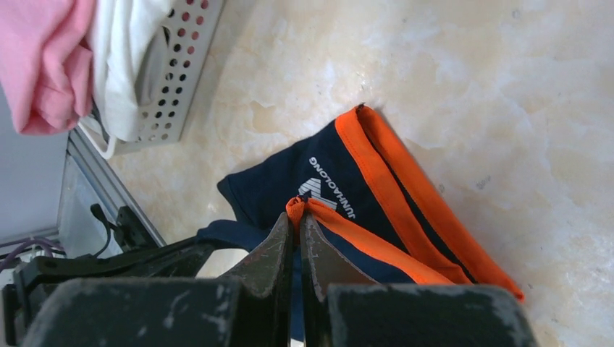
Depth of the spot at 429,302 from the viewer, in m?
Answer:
0.032 m
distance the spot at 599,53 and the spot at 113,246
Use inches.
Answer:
24.1 in
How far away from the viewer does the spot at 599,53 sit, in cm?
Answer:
15.7 cm
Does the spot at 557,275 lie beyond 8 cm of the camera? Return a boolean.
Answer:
true
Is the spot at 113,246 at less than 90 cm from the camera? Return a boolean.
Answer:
true
